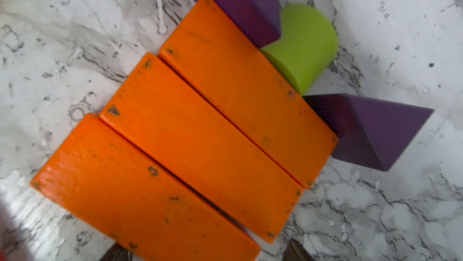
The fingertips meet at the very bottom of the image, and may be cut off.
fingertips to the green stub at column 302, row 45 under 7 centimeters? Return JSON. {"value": false}
